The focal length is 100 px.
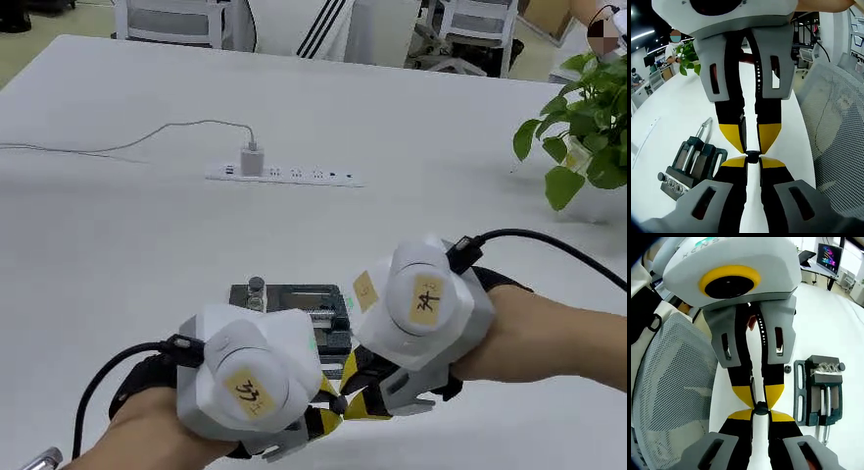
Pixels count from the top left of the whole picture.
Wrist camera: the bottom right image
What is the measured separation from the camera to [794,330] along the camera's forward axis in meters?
0.268

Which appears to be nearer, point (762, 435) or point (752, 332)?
point (762, 435)

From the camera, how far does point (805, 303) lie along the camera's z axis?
329 millimetres

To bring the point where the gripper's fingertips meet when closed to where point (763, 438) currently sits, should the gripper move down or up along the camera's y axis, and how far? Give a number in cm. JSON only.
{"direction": "down", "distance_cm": 10.1}

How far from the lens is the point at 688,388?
20.1 cm

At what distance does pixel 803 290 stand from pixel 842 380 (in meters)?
0.450

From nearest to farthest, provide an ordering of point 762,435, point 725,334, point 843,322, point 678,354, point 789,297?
1. point 789,297
2. point 725,334
3. point 762,435
4. point 678,354
5. point 843,322

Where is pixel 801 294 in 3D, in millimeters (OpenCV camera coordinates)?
(238, -276, 365)

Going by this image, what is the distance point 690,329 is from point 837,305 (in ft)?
2.024

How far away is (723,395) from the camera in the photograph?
0.210m

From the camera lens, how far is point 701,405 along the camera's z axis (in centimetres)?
21.9

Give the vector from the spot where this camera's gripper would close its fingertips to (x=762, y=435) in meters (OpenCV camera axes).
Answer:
(0.008, 0.095, 0.039)

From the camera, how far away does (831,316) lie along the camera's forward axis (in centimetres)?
28.9

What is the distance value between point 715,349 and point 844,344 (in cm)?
37.4

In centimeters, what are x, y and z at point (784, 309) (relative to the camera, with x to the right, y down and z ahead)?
(2.8, -3.6, 7.3)

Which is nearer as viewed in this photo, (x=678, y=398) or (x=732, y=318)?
(x=732, y=318)

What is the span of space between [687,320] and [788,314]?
0.691 ft

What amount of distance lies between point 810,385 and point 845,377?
0.143m

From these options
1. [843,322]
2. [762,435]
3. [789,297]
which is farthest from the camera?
[843,322]

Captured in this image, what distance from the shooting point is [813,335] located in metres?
0.255

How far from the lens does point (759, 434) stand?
16.1 cm

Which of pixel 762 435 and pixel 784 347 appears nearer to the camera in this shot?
pixel 784 347

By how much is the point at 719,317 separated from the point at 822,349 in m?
0.273

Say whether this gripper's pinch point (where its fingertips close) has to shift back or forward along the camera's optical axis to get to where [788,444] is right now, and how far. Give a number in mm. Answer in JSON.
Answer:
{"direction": "back", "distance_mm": 80}

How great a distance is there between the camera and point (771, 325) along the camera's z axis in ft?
0.262

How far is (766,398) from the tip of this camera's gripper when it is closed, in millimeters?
27

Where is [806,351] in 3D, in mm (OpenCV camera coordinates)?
(149, -6, 234)
